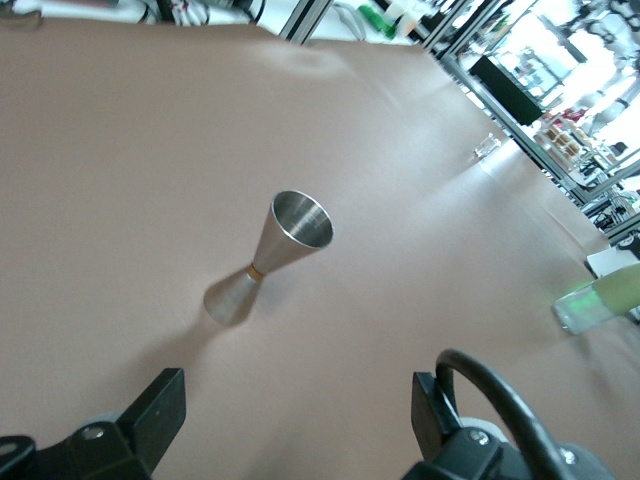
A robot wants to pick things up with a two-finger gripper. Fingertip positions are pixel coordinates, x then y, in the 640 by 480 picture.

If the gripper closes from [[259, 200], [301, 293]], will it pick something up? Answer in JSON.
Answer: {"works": true}

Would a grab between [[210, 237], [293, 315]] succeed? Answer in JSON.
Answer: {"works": false, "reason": "slips"}

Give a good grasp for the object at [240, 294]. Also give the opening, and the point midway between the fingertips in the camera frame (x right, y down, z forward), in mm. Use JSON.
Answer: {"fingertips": [[242, 211], [317, 278]], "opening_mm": 69, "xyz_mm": [-29, 0, 268]}

